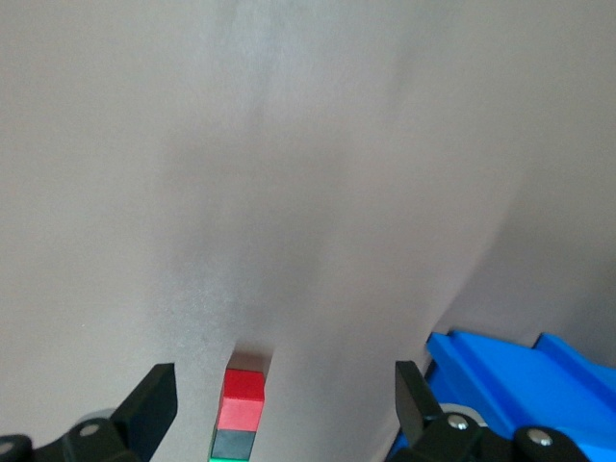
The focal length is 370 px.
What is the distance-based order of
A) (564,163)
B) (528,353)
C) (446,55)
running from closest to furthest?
(446,55)
(564,163)
(528,353)

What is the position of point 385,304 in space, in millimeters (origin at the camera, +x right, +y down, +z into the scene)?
(68, 65, 338)

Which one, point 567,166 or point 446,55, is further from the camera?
point 567,166

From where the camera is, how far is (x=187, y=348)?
0.328m

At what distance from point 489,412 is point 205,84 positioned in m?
0.309

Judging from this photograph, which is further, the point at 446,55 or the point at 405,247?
the point at 405,247

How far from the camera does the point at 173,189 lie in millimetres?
283

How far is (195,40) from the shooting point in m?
0.253

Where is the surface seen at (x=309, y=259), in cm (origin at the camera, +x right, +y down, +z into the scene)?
(-0.1, 2.2, 31.4)

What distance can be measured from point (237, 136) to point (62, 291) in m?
0.189

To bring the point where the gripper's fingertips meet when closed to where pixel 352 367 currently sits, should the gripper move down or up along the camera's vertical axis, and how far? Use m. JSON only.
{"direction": "down", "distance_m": 0.069}

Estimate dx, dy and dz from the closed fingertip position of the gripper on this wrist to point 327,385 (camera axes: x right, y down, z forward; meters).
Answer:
(0.028, 0.088, 0.195)

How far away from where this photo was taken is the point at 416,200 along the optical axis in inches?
12.18

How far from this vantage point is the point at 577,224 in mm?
336

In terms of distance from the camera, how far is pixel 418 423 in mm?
115

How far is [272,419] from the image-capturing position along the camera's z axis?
0.364 metres

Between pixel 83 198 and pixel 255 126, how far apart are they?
140mm

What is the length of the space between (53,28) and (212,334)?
25.2cm

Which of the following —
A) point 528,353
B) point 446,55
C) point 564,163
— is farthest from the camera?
point 528,353

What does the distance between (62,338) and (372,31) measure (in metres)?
0.347

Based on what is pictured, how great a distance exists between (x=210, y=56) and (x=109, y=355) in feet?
0.853

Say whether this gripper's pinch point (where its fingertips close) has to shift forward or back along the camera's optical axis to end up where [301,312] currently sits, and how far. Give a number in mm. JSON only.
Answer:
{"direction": "forward", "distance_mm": 166}

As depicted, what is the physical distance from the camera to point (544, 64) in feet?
0.939

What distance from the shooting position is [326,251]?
1.030ft

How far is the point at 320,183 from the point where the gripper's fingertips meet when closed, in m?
0.165

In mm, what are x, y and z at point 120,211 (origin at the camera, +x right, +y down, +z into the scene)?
(-145, -16, 283)

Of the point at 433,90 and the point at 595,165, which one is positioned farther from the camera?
the point at 595,165
